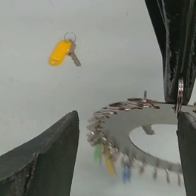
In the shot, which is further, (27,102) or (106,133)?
(27,102)

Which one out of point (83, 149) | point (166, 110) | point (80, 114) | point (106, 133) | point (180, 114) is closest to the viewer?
point (180, 114)

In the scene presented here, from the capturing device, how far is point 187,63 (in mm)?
144

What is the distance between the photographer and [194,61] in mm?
142

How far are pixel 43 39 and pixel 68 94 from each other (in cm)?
11.6

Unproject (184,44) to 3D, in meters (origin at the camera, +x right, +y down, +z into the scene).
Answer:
(0.043, -0.027, 0.141)

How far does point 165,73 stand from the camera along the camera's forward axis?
153mm

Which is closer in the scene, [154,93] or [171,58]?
[171,58]

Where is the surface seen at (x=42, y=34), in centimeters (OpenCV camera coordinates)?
(-9.1, -10.6, 48.9)

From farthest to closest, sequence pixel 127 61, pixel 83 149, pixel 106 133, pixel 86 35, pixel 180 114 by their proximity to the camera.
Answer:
pixel 86 35
pixel 127 61
pixel 83 149
pixel 106 133
pixel 180 114

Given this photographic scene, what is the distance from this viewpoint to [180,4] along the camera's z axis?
0.432 feet

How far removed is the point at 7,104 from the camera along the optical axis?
1.436 feet

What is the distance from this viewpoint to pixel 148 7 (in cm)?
17.8

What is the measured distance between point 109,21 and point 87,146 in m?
0.213

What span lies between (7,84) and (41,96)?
0.197 feet

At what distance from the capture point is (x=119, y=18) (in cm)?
48.1

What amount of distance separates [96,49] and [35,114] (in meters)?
0.136

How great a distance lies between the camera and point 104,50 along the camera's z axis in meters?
0.455

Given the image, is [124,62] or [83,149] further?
[124,62]

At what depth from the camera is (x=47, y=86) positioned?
0.440m

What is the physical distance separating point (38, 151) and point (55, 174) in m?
0.015

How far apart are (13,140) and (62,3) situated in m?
0.254

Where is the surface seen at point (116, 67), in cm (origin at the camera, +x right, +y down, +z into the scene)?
(2.9, -4.7, 43.8)
